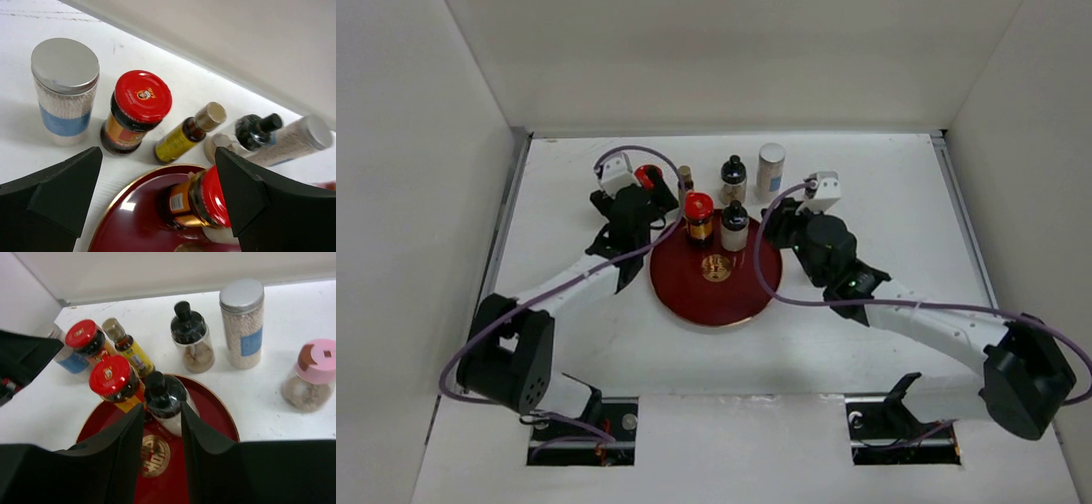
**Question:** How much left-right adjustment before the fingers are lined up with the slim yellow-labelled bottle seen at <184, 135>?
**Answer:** 3.2 centimetres right

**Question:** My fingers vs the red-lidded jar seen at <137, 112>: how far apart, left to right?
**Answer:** 2.3 centimetres left

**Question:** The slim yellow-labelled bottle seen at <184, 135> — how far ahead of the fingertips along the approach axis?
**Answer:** about 8.0 centimetres

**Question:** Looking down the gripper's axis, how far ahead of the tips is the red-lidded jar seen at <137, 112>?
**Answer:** about 6.6 centimetres

